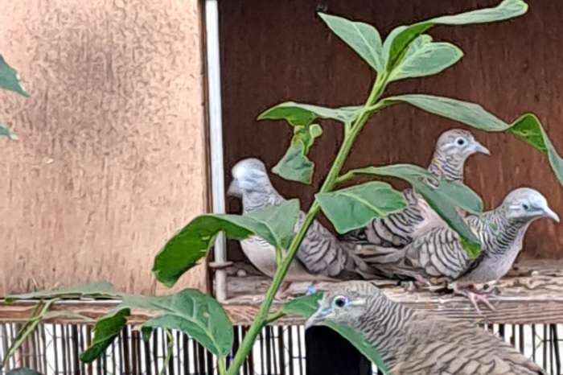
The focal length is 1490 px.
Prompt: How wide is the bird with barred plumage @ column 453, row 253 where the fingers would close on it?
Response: ~7.3 centimetres

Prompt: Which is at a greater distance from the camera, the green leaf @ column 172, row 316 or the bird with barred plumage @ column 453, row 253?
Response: the bird with barred plumage

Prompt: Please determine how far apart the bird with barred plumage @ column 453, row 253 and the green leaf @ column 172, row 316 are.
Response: ~36.8 centimetres

